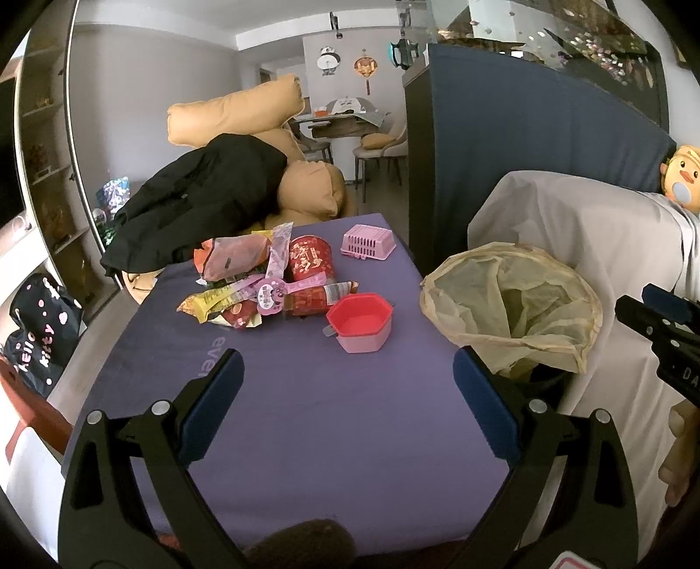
The depth of point (363, 204) is 228.1 cm.
The depth of point (192, 387) is 7.5 cm.
The depth of point (394, 117) is 222.7 cm.
The depth of point (424, 126) is 54.5 cm.
The depth of point (374, 348) is 27.4 cm.
The depth of point (429, 370) is 24.6 cm.
distance from point (374, 348) to point (361, 233) is roughly 22.2 cm
